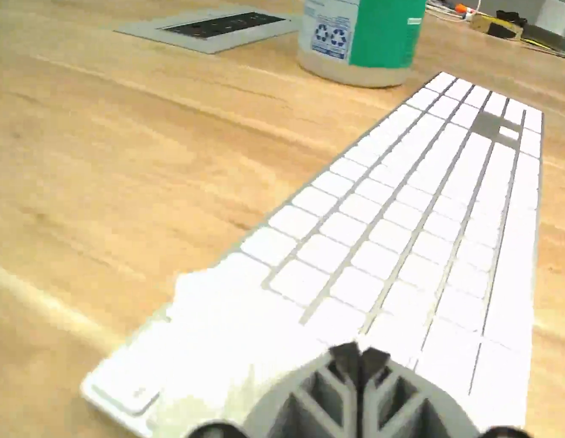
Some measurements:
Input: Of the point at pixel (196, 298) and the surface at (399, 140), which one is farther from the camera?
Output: The surface at (399, 140).
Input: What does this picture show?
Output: A gripper holds a crumpled white wipe or cloth over a long white keyboard on a wooden table, with a plastic container and a flat silver plate further back.
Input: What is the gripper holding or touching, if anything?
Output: A white wipe or cloth
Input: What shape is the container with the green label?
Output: Cylindrical
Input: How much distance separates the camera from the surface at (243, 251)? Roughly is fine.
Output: 156 mm.
